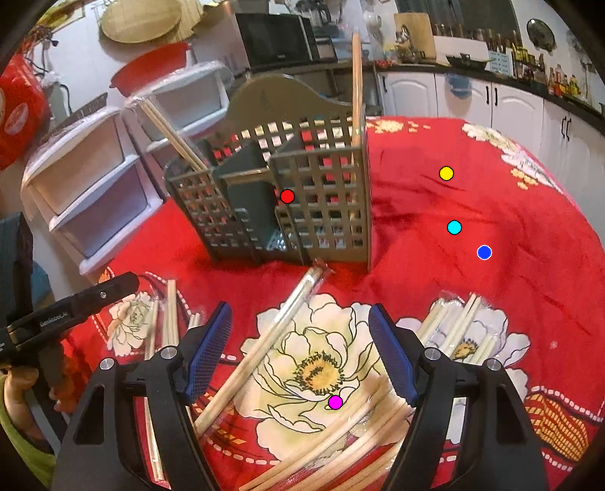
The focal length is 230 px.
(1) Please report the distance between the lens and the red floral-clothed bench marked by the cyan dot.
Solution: It's about 18.5 centimetres away.
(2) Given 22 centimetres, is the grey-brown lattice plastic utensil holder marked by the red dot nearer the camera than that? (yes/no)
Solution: yes
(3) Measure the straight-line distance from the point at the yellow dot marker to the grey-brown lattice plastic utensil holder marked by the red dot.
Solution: Approximately 23.3 centimetres.
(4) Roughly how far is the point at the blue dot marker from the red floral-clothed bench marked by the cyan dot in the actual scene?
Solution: I get 4.0 centimetres.
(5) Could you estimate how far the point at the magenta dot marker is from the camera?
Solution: That's 12.0 centimetres.
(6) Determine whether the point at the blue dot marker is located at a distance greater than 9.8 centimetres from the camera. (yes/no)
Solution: yes
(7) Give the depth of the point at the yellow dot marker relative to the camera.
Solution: Close to 25.6 centimetres.
